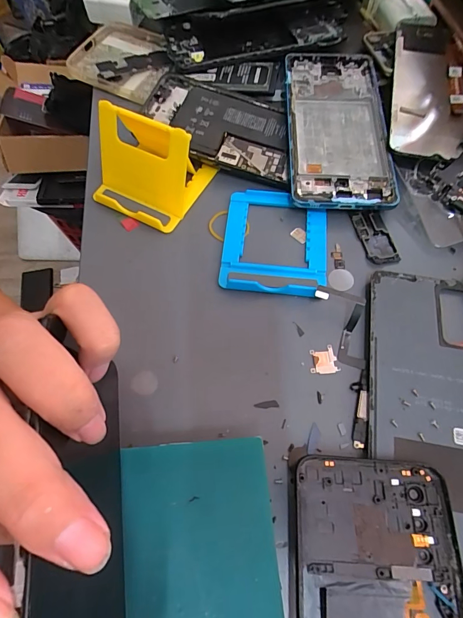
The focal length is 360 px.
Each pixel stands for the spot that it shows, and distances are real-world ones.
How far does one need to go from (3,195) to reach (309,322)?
2.417ft

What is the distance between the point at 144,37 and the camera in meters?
0.351

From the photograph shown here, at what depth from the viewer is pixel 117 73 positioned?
0.325 metres

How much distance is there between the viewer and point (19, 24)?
1.712 meters

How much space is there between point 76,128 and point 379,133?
66.8 centimetres

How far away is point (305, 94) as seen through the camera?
295 mm

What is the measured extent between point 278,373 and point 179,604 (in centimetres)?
11.8

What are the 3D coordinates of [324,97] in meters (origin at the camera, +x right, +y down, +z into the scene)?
(0.076, -0.174, 0.298)

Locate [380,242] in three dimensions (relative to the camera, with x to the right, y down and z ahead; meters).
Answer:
(0.103, -0.046, 0.250)

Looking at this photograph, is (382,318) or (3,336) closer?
(3,336)

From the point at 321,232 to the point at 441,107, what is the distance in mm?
143

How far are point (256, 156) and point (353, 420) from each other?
0.200 m

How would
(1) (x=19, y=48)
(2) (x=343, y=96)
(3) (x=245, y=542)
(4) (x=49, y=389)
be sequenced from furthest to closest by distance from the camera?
(1) (x=19, y=48)
(2) (x=343, y=96)
(3) (x=245, y=542)
(4) (x=49, y=389)

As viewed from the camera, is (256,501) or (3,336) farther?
(256,501)

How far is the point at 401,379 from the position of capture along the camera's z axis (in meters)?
0.206

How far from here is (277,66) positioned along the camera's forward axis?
1.021ft

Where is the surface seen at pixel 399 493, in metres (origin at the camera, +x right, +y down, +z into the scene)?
(0.083, 0.091, 0.179)

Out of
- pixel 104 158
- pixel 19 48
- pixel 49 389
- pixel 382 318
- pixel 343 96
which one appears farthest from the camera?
pixel 19 48

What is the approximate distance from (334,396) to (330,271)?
0.083 meters

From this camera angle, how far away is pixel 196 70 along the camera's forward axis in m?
0.310

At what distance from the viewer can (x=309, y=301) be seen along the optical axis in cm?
23.6

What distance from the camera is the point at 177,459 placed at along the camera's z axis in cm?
18.0
